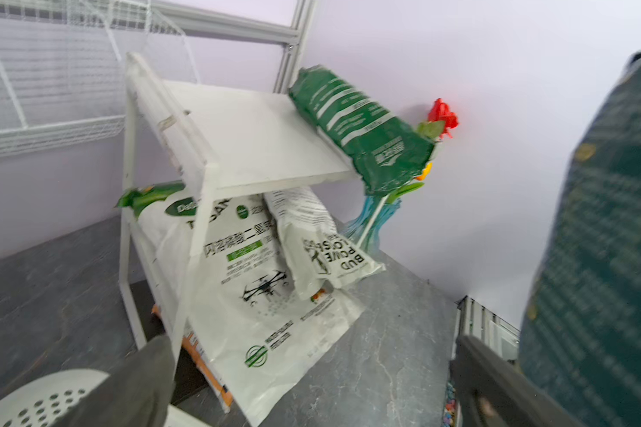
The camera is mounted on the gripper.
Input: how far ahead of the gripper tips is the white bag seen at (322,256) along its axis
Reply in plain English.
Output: Ignoring sideways offset, the white bag seen at (322,256) is ahead of the fingertips along the approach axis by 0.259 m.
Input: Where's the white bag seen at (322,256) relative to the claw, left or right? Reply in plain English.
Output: The white bag seen at (322,256) is positioned to the gripper's right.
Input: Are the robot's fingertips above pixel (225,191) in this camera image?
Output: No.
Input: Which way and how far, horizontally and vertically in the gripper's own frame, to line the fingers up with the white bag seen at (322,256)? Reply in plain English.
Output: The in-plane displacement from the gripper axis to the white bag seen at (322,256) amounts to 0.017 m right and 0.176 m down.
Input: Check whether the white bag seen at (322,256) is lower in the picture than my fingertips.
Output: No.
